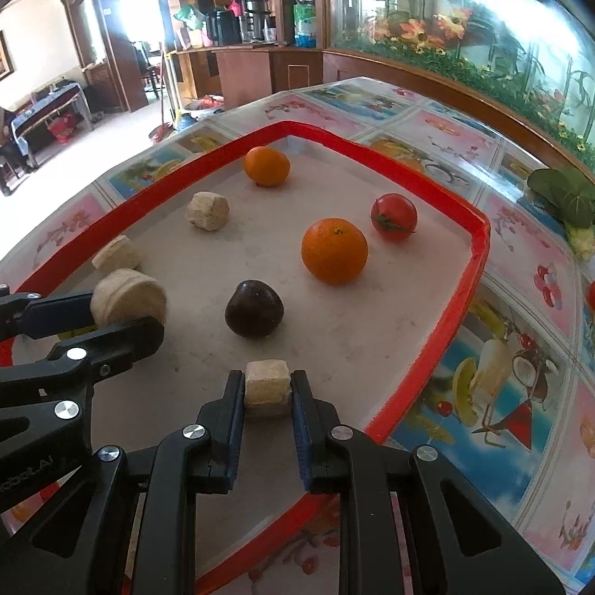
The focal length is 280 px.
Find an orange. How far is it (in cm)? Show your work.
Position in the image: (334, 248)
Endpoints: (308, 229), (360, 272)
Span in the image = √((360 - 308)² + (272 - 229)²) = 67 px
Actual span ≈ 3.5 cm
Distance from the camera = focal length × actual span / span in the image = 280 × 3.5 / 67 = 14.6 cm
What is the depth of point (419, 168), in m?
0.224
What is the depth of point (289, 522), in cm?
7.7
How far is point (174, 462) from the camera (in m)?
0.063
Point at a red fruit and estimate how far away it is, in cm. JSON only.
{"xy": [392, 211], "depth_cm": 15.0}
